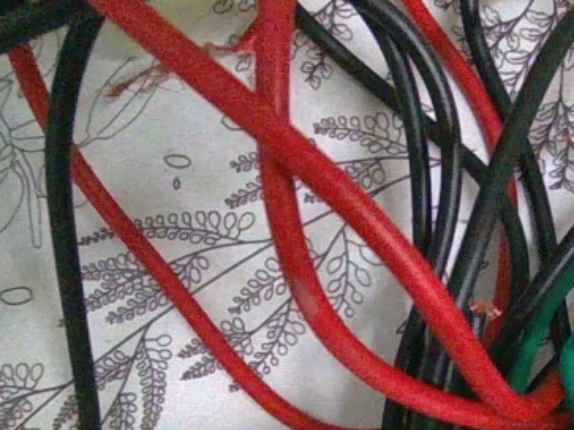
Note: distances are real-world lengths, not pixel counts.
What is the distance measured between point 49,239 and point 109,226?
10 millimetres

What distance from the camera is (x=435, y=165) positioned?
0.354 feet

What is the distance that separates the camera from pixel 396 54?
10.2 cm

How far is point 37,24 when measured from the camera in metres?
0.074

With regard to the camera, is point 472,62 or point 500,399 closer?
point 500,399

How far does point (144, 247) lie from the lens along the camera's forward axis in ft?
0.348

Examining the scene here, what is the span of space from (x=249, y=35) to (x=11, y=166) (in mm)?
47

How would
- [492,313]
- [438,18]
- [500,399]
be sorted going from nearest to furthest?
1. [500,399]
2. [492,313]
3. [438,18]

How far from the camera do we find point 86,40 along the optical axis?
94 millimetres

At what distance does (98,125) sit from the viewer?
113mm

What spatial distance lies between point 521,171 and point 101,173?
0.073 meters

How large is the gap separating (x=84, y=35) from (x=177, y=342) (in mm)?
48

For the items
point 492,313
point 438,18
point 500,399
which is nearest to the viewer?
point 500,399

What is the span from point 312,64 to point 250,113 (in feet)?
0.204

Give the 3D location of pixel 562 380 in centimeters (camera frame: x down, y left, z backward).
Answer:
(2.1, -3.6, -7.5)

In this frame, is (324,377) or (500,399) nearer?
(500,399)

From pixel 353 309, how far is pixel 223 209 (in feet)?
0.092

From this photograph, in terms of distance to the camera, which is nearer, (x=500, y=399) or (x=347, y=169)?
(x=500, y=399)

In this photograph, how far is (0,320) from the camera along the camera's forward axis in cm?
10.5

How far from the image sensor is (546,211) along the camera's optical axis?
0.103 m

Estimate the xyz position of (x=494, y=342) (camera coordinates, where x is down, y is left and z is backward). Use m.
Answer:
(0.019, -0.031, -0.089)

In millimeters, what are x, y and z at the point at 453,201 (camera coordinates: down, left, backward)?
(-2, -28, -100)

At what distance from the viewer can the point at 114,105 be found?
0.373ft
